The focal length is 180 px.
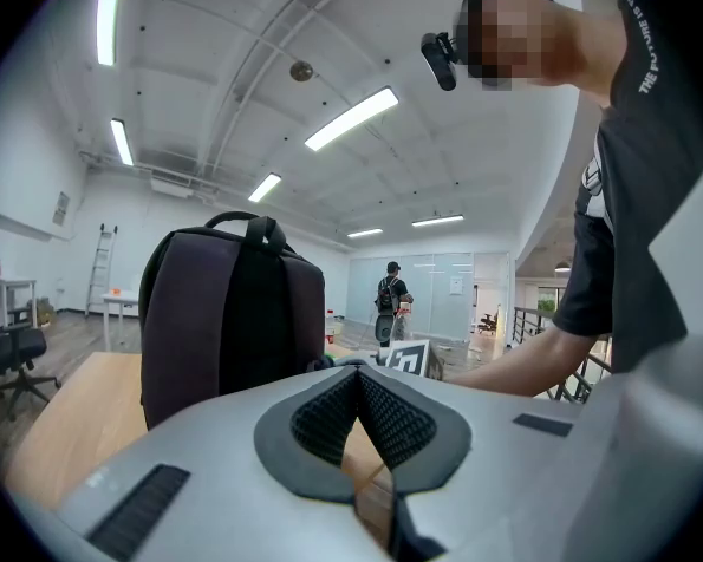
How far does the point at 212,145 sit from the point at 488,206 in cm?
629.6

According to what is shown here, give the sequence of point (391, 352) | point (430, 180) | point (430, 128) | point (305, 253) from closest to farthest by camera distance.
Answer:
point (391, 352)
point (430, 128)
point (430, 180)
point (305, 253)

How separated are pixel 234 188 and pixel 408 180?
13.125 feet

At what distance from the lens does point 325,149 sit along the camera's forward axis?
9.610 feet

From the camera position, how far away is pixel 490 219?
396.0cm

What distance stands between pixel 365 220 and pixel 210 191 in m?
4.377

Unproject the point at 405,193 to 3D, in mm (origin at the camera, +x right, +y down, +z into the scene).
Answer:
(1377, -2250, 4179)

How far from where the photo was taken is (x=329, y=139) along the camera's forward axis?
1771 mm

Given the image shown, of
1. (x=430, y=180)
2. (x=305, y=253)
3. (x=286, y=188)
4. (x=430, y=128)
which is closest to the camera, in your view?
(x=430, y=128)

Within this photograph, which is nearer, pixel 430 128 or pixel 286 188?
pixel 430 128

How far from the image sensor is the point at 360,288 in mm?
6187

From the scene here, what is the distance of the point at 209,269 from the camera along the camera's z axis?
0.179m

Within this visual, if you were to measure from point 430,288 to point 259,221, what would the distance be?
17.155 feet

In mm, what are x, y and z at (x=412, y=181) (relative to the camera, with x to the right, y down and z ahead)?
(1408, -2310, 3687)

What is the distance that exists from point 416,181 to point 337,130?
2.709 m

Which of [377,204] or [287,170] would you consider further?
[377,204]

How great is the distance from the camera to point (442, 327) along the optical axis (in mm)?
4591

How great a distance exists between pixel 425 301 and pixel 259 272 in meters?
5.243

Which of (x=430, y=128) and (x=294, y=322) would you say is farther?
(x=430, y=128)

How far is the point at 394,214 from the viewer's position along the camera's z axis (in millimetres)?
5121

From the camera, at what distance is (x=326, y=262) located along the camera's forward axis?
19.525 ft

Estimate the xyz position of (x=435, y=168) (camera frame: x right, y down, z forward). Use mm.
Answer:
(1721, -2337, 3124)

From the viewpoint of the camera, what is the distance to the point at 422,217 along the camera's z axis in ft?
16.547
